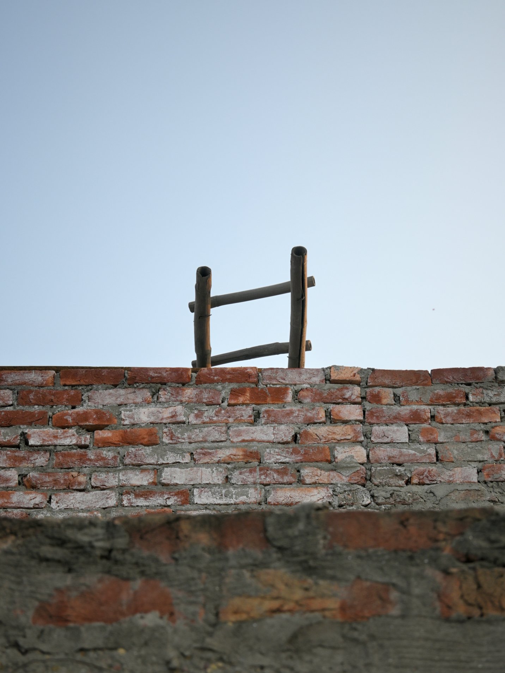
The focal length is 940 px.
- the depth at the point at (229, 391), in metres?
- It's about 3.20 meters away.
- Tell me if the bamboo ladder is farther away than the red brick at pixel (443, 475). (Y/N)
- Y
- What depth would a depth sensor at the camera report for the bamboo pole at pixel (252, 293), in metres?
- Close to 3.89 meters.
